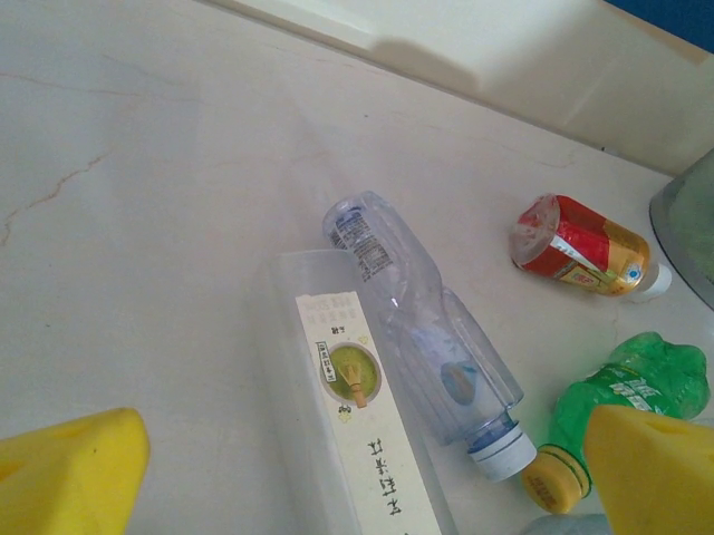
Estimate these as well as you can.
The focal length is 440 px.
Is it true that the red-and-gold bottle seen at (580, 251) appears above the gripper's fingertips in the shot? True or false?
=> true
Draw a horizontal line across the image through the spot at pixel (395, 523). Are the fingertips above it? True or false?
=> true
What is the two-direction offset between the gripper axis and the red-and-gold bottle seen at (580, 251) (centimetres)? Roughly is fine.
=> 17 cm right and 6 cm down
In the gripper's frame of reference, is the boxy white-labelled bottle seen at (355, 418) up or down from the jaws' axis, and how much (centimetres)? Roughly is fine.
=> 7 cm down
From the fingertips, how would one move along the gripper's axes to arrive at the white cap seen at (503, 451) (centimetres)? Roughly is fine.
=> 7 cm right, 11 cm down and 9 cm forward
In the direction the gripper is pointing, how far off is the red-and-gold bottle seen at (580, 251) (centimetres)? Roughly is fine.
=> approx. 24 cm
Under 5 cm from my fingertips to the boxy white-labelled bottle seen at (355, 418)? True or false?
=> false
